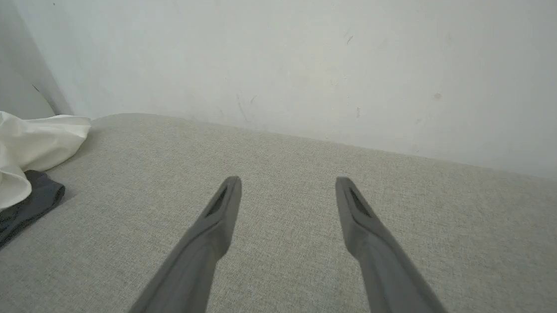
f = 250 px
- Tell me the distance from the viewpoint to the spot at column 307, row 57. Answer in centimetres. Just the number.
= 44.0
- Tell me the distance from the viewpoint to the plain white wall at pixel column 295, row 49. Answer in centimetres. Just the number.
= 43.9
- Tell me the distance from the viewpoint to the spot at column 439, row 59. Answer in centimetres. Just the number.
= 35.4
